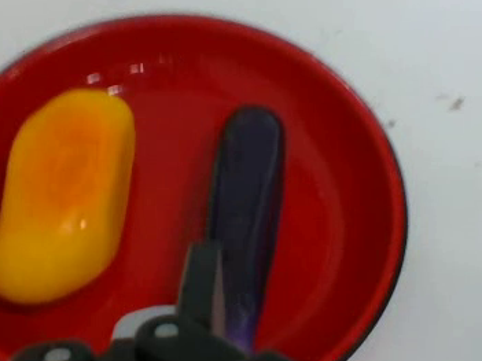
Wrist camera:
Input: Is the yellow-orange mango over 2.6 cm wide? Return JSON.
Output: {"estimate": true}
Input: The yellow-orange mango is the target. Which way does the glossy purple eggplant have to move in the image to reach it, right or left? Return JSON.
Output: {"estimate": "left"}
